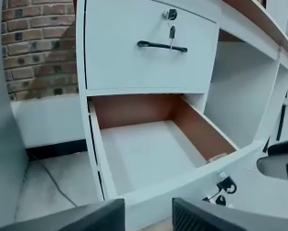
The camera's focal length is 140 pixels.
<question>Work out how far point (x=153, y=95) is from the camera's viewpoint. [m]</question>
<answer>0.414</answer>
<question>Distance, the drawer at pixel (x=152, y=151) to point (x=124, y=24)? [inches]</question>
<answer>11.7</answer>
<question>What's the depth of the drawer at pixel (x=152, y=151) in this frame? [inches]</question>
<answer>14.2</answer>
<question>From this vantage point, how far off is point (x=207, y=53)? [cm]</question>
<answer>31.4</answer>
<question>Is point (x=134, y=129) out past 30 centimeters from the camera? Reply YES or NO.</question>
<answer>YES.</answer>
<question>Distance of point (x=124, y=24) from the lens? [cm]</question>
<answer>22.4</answer>
